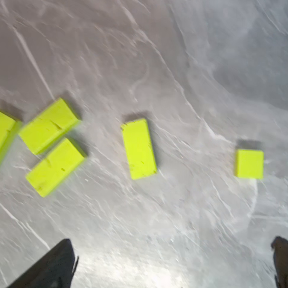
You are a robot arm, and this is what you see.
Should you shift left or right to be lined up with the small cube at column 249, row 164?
right
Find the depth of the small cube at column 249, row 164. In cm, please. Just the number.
23.2
